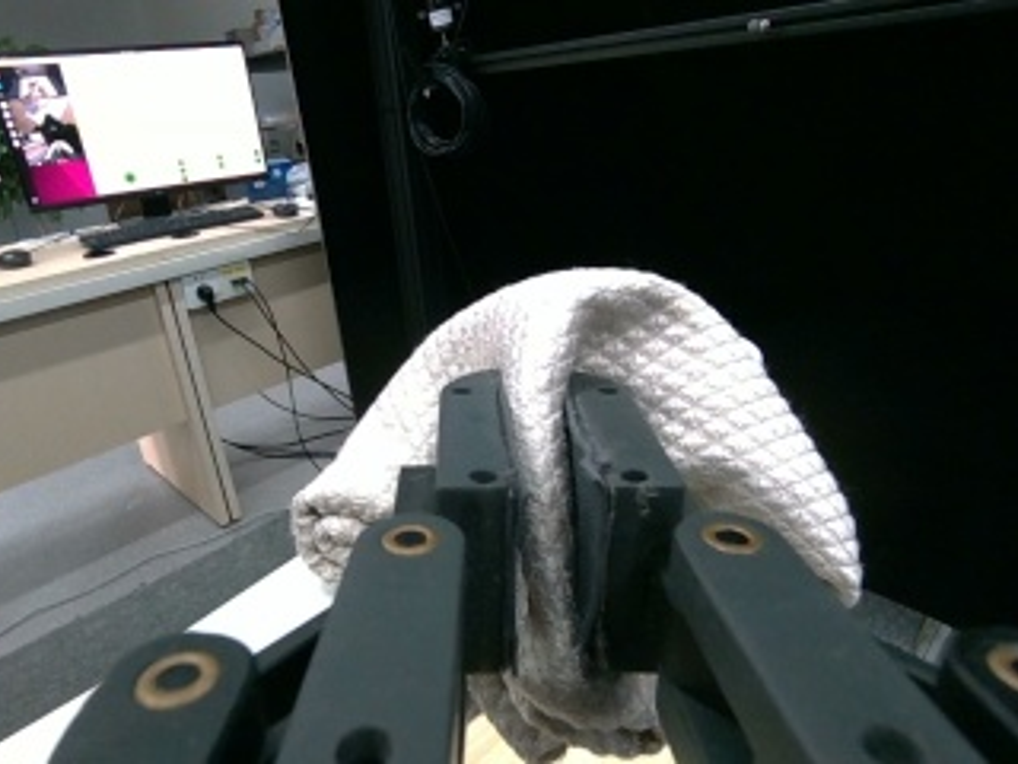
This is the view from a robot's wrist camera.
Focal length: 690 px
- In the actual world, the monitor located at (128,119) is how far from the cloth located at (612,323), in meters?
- 1.96 m.
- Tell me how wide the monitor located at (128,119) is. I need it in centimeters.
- 36 cm.
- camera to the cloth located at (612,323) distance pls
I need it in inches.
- 4 in.
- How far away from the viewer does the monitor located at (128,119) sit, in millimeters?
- 1726 mm.
